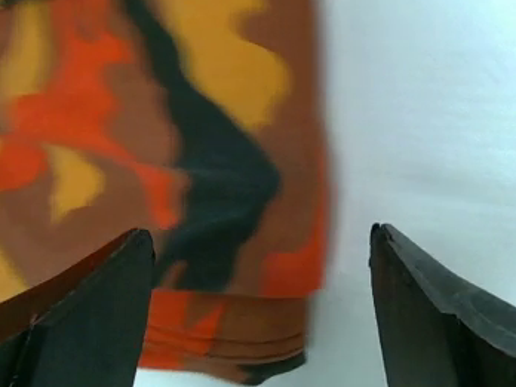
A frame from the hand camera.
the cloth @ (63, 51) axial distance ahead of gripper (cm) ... 10.2
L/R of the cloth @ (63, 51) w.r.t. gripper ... left
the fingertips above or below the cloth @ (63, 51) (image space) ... below
